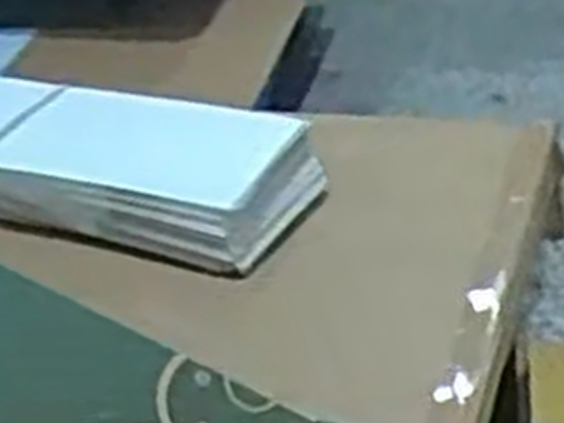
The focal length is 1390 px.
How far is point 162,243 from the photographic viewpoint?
684 mm

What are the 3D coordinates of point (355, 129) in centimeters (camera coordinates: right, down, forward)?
(4.1, -4.6, 78.8)

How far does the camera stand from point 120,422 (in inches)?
16.91

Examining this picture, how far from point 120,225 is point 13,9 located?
1.598 m

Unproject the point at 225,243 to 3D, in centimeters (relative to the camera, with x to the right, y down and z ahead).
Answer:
(-2.7, 1.5, 67.4)

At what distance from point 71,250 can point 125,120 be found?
0.076m

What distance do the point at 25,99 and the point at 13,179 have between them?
6.7cm

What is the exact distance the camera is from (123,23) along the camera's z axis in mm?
2263

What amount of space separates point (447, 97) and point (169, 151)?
1828mm

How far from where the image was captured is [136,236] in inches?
27.27

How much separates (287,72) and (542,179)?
1758mm

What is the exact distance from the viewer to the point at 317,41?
2536mm

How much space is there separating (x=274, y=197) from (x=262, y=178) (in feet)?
0.039

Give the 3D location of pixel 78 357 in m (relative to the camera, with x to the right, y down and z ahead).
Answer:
(-0.064, 0.046, 0.436)

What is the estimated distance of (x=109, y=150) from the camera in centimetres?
70.7

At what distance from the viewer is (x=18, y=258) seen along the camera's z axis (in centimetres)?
74.0

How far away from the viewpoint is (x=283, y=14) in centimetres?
248.8

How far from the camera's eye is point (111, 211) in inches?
27.32
